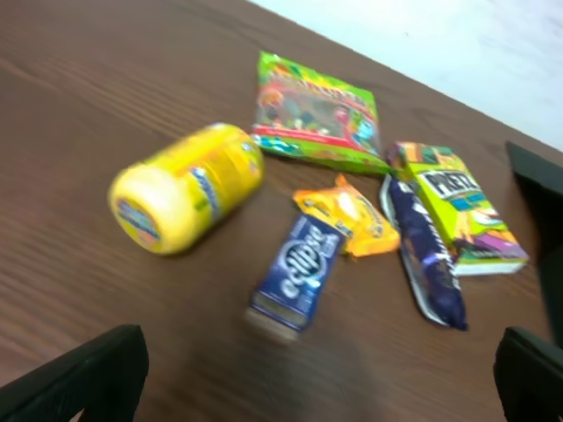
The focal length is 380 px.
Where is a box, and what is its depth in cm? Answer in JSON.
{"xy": [475, 233], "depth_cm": 32.4}
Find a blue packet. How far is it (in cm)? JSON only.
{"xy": [426, 257], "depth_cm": 30.2}
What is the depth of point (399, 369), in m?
0.251
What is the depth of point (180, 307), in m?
0.228
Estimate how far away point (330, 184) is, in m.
0.350
